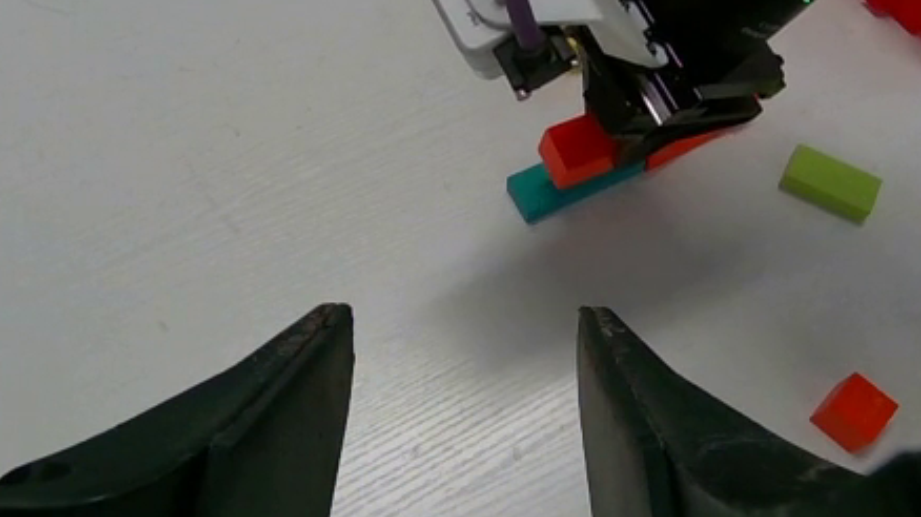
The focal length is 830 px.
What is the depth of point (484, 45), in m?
0.263
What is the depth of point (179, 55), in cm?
50.3
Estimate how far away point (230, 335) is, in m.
0.422
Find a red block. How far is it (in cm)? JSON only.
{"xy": [858, 410], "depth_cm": 38.8}
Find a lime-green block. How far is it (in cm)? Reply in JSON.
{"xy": [816, 179], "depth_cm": 45.9}
